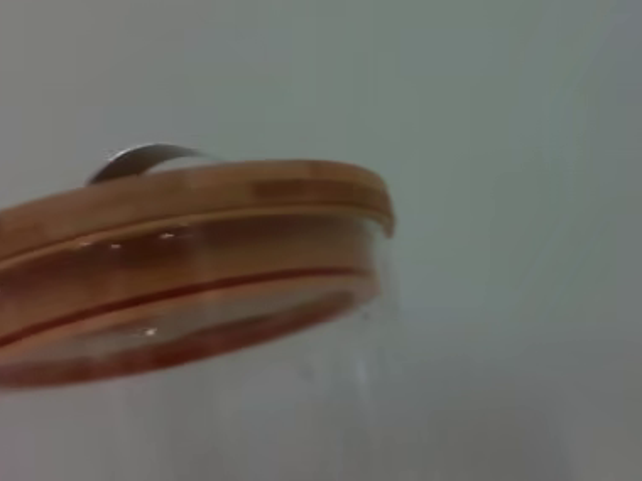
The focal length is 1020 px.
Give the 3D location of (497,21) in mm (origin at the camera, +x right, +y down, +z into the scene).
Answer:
(79, -99, 450)

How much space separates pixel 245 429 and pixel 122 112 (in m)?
0.176

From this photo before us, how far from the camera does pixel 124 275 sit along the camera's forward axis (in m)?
0.270

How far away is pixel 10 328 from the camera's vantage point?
279mm

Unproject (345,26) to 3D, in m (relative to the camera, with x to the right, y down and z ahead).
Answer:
(0.011, -0.100, 0.473)

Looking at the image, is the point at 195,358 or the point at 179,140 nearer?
the point at 195,358

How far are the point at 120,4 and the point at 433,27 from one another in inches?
6.21

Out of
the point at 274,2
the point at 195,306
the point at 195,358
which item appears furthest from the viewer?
the point at 274,2

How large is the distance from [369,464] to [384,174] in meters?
0.127

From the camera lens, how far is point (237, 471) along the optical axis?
41.6 centimetres

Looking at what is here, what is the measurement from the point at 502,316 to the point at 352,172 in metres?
0.160

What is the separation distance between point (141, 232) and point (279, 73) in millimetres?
228

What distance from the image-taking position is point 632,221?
422mm

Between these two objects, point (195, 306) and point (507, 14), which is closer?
point (195, 306)

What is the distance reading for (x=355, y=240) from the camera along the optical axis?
0.307 meters

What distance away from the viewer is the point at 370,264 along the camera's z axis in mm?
320

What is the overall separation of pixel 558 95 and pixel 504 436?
0.487 ft

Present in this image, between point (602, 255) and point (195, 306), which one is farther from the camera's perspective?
point (602, 255)

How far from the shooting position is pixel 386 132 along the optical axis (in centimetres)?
46.1

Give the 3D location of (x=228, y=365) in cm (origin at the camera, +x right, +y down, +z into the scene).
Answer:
(-3.5, 4.9, 40.6)

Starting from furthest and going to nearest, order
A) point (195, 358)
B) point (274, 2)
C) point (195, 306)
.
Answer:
point (274, 2), point (195, 358), point (195, 306)

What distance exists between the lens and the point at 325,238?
0.964ft

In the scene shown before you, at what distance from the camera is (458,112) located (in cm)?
45.1
